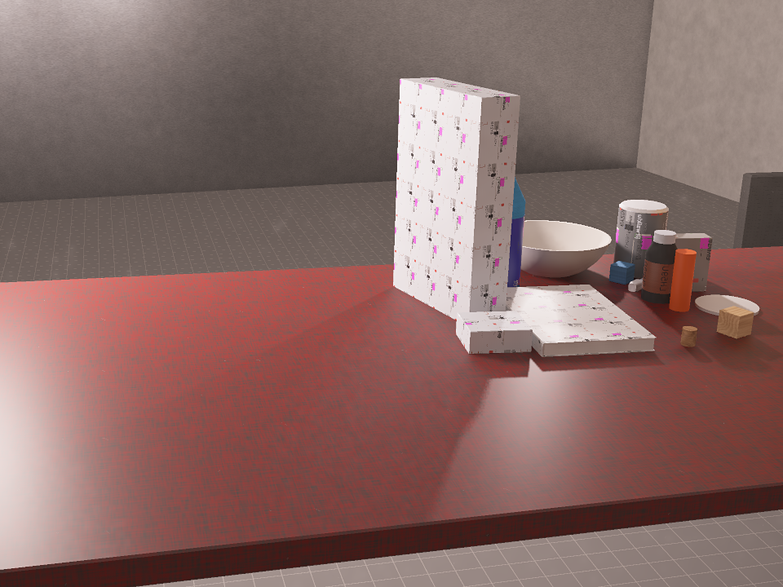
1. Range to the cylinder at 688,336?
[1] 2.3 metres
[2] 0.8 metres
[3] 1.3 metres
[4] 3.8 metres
[3]
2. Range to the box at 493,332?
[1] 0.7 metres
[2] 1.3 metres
[2]
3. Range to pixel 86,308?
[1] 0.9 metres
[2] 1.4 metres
[2]
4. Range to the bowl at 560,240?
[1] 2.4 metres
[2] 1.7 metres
[2]
